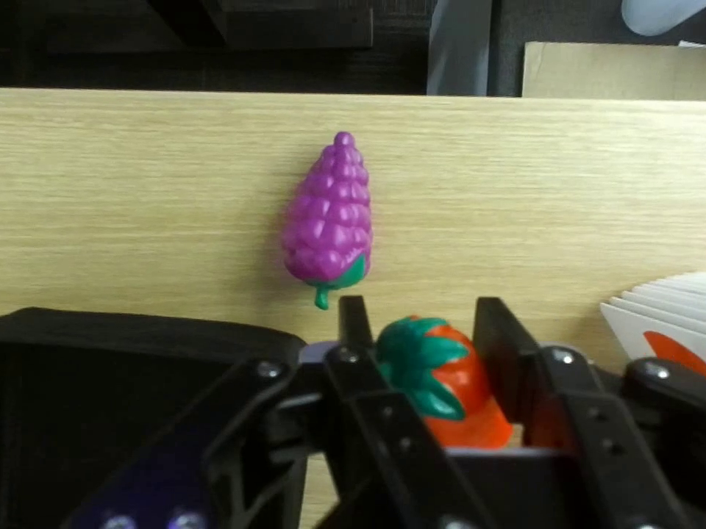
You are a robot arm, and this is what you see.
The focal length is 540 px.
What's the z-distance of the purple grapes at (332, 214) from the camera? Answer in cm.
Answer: ~25 centimetres
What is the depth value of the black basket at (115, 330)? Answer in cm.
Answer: ~25 centimetres
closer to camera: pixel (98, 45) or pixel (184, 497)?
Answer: Pixel (184, 497)
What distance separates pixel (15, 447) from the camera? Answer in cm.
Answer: ~29 centimetres
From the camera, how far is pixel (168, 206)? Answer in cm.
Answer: ~29 centimetres
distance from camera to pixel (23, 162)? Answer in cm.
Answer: ~29 centimetres
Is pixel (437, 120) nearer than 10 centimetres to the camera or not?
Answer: No
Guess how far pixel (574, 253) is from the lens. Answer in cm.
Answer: ~30 centimetres
